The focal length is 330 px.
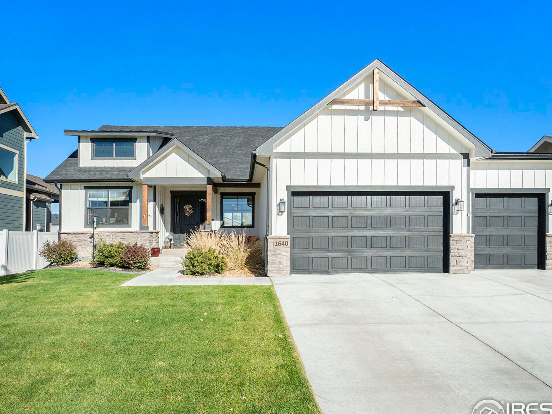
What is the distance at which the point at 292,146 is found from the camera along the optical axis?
947 centimetres

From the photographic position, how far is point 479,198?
10313 mm

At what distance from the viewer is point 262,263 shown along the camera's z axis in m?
11.1

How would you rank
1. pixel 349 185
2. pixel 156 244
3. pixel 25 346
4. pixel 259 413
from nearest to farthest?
pixel 259 413
pixel 25 346
pixel 349 185
pixel 156 244

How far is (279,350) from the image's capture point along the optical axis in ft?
13.6

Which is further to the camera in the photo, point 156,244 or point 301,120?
point 156,244

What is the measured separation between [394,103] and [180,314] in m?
7.94

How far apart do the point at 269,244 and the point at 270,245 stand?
0.04 m

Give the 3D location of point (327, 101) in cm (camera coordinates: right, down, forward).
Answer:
(141, -290, 931)

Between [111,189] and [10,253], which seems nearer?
[10,253]

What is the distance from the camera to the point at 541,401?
3.12 meters

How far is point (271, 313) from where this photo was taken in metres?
5.72

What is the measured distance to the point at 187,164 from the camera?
13468mm

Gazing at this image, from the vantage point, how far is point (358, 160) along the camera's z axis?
31.5 feet

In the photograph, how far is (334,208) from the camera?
9.66 meters

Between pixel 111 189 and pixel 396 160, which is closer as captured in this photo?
pixel 396 160

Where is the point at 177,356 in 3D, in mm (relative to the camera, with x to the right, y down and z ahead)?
(-1195, 1814, 3921)

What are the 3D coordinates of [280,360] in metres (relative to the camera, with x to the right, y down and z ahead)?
(0.06, 1.82, 3.85)

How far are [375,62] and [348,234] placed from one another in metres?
4.84

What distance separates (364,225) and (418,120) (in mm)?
3383

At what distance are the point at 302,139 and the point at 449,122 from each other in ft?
13.5

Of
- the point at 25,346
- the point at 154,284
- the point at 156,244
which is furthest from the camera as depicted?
the point at 156,244

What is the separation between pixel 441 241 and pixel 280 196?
496cm
